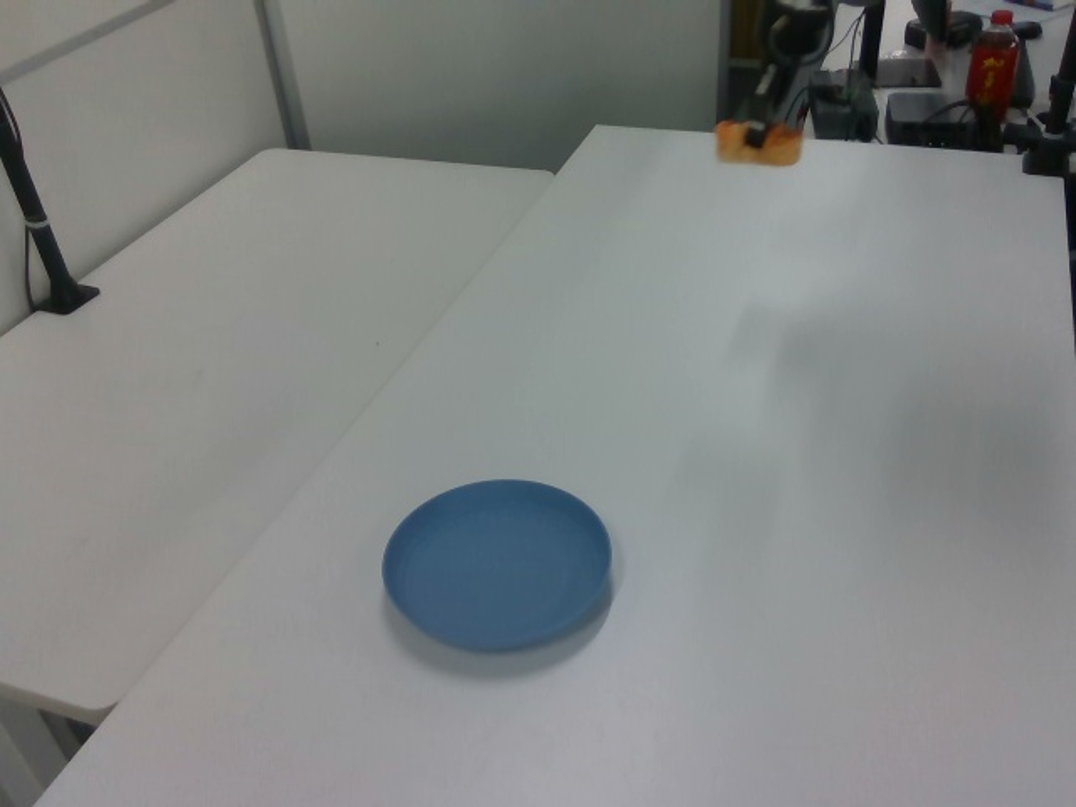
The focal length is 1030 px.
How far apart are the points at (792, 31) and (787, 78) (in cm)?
6.2
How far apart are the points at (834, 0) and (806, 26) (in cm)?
3.7
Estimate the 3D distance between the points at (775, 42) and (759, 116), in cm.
9.0
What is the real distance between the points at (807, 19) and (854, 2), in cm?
12.8
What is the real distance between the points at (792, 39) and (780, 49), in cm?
1.7
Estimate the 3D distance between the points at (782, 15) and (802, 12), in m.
0.026
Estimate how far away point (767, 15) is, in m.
1.117
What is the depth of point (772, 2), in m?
1.111
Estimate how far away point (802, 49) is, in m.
1.119
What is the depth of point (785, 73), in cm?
115.5
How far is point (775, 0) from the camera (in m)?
1.115
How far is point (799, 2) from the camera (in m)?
1.076
